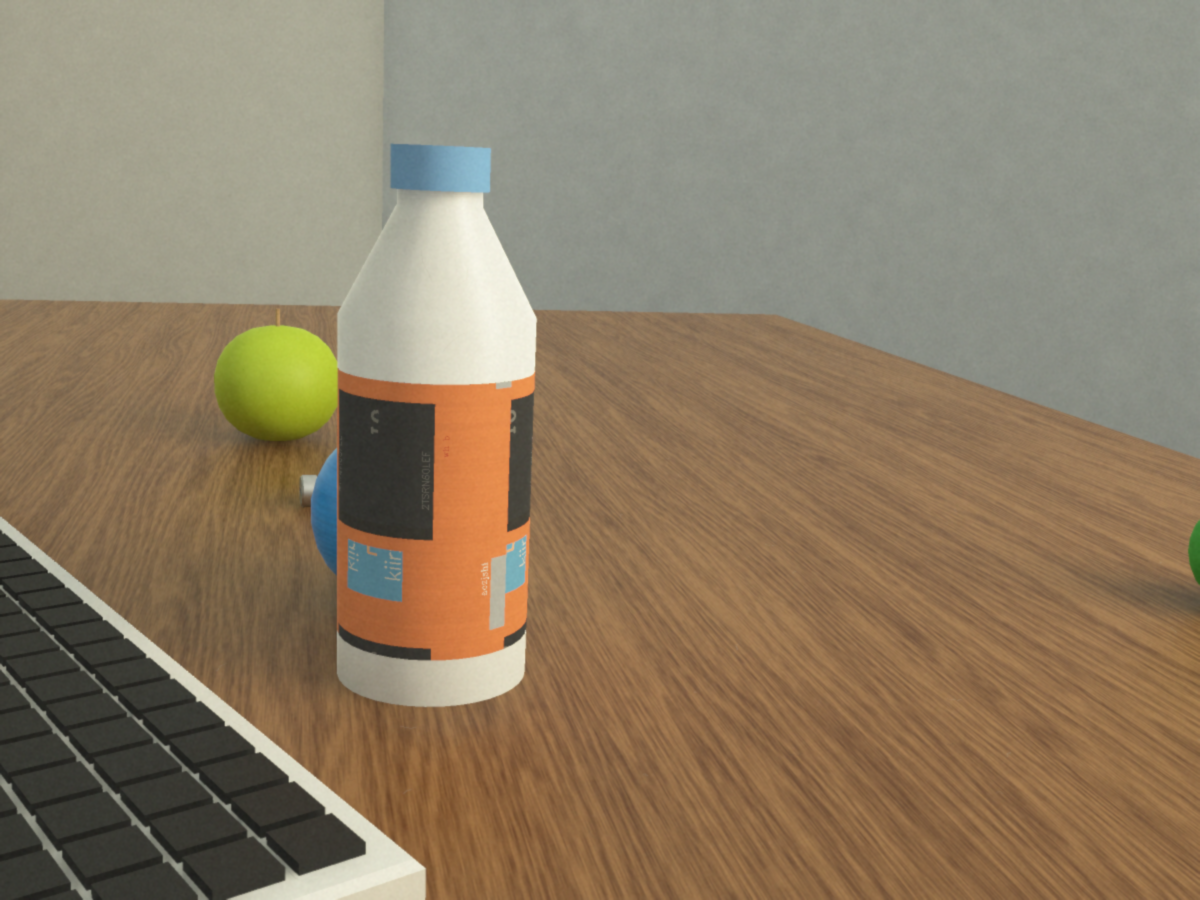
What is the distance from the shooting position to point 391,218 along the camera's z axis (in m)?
0.394

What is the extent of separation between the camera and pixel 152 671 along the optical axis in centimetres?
37.6

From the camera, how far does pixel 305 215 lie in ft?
12.179

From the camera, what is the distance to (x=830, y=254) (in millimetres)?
3056

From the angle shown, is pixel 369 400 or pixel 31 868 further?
pixel 369 400

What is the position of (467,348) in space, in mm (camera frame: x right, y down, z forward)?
(-38, -29, 381)

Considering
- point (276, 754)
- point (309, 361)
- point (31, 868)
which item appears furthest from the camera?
point (309, 361)

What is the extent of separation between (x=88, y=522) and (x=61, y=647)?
0.638 ft

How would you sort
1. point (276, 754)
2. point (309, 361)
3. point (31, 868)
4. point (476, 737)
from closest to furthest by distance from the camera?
point (31, 868) → point (276, 754) → point (476, 737) → point (309, 361)

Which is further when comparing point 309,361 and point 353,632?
point 309,361

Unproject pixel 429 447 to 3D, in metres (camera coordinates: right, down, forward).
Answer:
(-0.050, -0.001, 0.385)

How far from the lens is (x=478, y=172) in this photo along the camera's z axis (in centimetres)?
39.0

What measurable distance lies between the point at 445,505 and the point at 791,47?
285.9 cm

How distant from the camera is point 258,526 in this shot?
1.925ft

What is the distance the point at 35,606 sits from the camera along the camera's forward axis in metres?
0.424

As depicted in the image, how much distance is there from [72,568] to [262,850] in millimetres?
274

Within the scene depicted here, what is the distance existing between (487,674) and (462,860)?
0.097 metres

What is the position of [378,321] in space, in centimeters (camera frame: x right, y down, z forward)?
(-6.4, -3.7, 38.1)

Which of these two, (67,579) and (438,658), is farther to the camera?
(67,579)

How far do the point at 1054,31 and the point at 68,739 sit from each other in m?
2.733

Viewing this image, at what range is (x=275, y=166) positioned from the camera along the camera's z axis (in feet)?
11.821

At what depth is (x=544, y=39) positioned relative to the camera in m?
3.476

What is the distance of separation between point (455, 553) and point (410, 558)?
13mm
